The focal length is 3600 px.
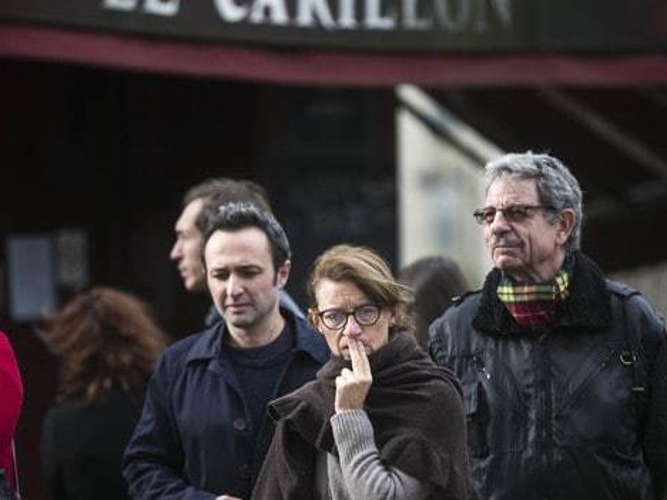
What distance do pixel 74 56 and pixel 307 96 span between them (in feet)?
12.3

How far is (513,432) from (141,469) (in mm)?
1394

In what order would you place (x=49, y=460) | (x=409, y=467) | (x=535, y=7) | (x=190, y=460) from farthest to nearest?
(x=535, y=7), (x=49, y=460), (x=190, y=460), (x=409, y=467)

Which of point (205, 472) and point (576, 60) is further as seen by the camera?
point (576, 60)

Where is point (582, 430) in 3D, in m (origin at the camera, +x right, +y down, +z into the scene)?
(0.77, 0.56, 11.19)

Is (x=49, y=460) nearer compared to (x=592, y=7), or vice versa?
(x=49, y=460)

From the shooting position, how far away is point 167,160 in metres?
21.6

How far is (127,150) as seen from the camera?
21.7m

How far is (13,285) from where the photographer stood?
21.0 m

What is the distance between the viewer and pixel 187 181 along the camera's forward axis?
2156 cm

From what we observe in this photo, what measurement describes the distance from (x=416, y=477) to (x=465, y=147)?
14141 millimetres

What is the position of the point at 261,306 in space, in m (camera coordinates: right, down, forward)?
(-0.24, 0.19, 11.82)

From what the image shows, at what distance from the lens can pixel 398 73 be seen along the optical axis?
18.9 meters

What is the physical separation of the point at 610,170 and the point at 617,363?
12130 mm

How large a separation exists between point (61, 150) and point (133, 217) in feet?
1.96

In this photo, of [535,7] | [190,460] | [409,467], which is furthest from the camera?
[535,7]

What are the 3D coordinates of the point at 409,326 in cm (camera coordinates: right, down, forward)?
(23, 23, 1076)

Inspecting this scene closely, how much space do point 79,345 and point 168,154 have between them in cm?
718

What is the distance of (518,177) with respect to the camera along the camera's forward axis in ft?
38.0

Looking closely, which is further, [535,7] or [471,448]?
[535,7]

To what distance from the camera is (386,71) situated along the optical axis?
18884 mm

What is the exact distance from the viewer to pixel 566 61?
19461 mm

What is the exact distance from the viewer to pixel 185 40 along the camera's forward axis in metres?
18.0
